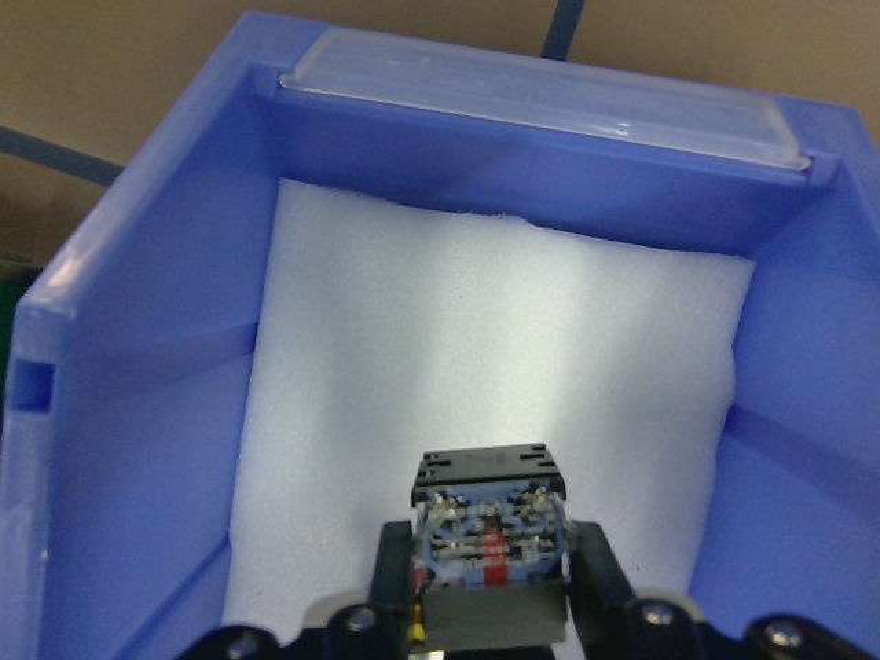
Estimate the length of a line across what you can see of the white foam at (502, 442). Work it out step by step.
Actual span ~ 17.1 cm
Endpoints: (249, 404), (713, 475)
Span in pixels = sqrt((713 - 249)**2 + (475 - 404)**2) = 469 px
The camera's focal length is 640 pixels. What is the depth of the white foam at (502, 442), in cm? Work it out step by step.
Distance = focal length * actual span / span in pixels = 640 * 17.1 / 469 = 23.3 cm
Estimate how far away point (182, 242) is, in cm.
16.6
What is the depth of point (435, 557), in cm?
14.2
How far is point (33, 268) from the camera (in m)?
0.21
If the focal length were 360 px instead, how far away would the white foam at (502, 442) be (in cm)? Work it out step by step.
Distance = focal length * actual span / span in pixels = 360 * 17.1 / 469 = 13.1 cm
